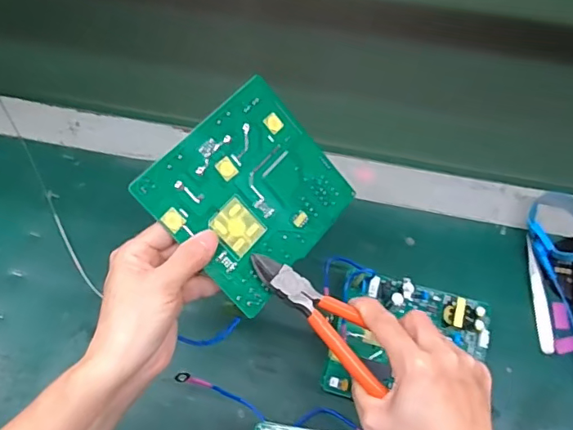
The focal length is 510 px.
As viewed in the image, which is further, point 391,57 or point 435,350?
point 391,57

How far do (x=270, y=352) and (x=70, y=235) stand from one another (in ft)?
0.779

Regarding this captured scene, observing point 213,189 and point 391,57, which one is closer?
point 213,189

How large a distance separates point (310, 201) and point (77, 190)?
287mm

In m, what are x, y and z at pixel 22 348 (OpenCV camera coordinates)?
(-0.256, 0.130, 0.461)

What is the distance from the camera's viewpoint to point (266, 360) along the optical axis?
47.2cm

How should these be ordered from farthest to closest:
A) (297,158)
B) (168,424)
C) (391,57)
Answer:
(391,57)
(168,424)
(297,158)

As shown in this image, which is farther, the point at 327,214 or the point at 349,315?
the point at 327,214

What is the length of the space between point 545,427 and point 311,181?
31.8 cm

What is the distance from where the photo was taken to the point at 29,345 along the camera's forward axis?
46.4 cm

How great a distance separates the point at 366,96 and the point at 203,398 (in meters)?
0.399

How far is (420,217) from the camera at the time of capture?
0.543 m

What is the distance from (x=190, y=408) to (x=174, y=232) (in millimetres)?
215

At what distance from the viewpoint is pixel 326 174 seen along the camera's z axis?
0.384 meters

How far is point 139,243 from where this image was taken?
12.12 inches

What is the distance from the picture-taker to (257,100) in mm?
367

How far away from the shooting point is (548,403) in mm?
477

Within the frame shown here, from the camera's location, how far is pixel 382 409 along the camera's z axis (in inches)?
11.72

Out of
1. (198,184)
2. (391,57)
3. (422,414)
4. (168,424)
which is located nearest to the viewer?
(422,414)

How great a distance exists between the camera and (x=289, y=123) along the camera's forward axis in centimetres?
37.9

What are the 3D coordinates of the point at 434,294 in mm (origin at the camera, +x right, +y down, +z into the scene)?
(134, 75, 476)

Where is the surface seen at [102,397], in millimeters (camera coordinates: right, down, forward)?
(-105, 104, 273)

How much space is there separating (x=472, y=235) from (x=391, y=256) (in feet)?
0.284
